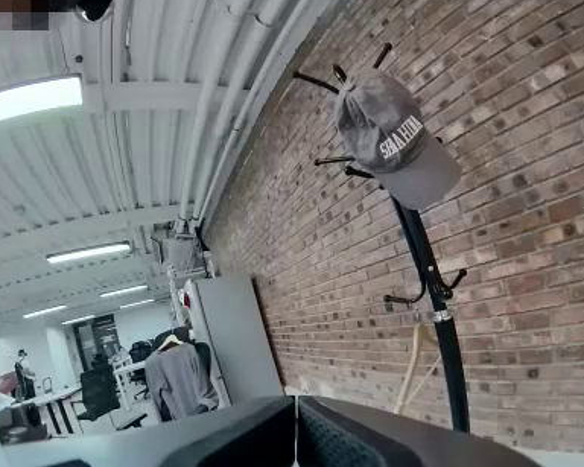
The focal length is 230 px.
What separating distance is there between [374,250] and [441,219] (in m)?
0.345

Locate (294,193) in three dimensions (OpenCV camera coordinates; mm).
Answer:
(14, -264, 1543)

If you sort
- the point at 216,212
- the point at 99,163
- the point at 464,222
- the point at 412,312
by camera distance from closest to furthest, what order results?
the point at 464,222
the point at 412,312
the point at 99,163
the point at 216,212

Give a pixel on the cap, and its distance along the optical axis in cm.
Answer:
[394, 140], 35.9 cm

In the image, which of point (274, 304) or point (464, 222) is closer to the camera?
point (464, 222)

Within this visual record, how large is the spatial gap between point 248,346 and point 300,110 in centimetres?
188.6

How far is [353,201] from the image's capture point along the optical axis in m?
1.134

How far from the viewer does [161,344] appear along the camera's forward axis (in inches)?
56.19

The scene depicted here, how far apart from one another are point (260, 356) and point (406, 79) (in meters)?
2.180

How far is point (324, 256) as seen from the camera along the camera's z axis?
1345 mm

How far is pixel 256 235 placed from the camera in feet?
6.835

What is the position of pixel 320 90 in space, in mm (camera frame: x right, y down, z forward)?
(154, -824, 1252)

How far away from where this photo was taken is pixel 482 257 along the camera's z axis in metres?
0.651

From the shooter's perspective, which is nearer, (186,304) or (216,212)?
(186,304)

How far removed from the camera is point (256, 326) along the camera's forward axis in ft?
6.490

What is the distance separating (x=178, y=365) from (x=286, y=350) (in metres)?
0.911

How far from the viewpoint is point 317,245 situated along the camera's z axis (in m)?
1.397

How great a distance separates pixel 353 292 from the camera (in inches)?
45.87
